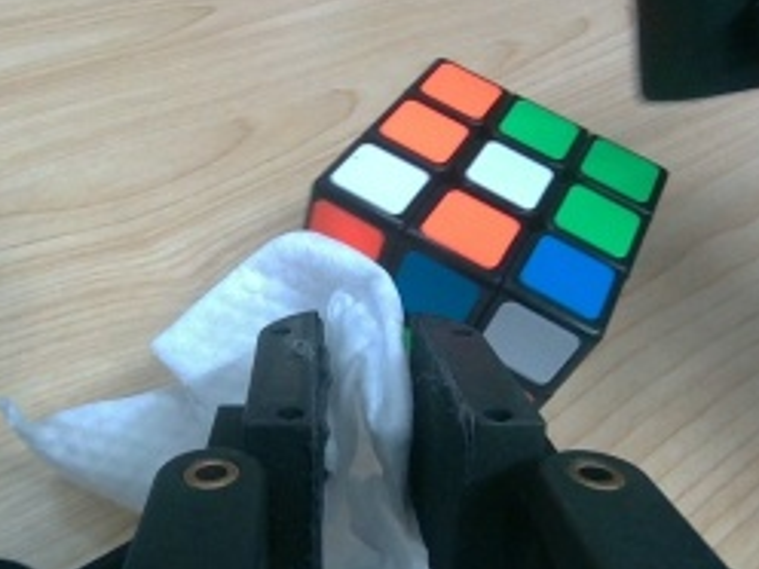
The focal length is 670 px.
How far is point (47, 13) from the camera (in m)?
0.227
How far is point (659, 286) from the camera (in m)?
0.200
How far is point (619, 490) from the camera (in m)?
0.065
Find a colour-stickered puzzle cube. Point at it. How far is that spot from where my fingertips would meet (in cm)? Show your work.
Where the fingertips would meet: pixel (359, 393), depth ≈ 11.4 cm
Colour-stickered puzzle cube: pixel (491, 200), depth ≈ 13.3 cm
Forward = object depth - fingertip depth = 13.3 - 11.4 = 1.9 cm
Right of the fingertips ≈ 2.8 cm
Down from the fingertips ≈ -3.7 cm
Total distance = sqrt(forward^2 + right^2 + down^2) = sqrt(1.9^2 + 2.8^2 + (-3.7)^2) = 5.0 cm
